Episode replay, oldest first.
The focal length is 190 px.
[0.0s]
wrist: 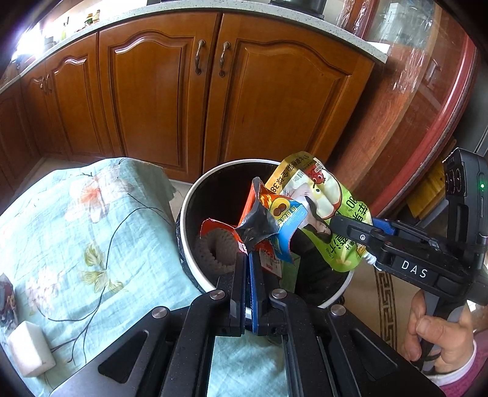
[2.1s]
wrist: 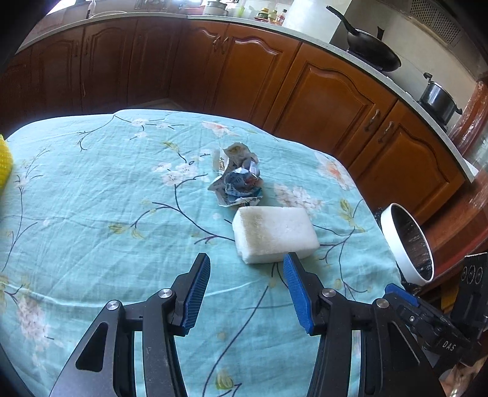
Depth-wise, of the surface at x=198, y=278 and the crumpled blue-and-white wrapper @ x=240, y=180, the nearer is the surface at x=198, y=278.
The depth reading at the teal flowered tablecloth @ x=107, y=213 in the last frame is 17 cm.
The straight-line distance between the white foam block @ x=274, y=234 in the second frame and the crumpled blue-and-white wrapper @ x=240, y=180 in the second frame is 7 cm.
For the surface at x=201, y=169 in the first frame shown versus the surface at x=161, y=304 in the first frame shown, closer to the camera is the surface at x=161, y=304 in the first frame shown.
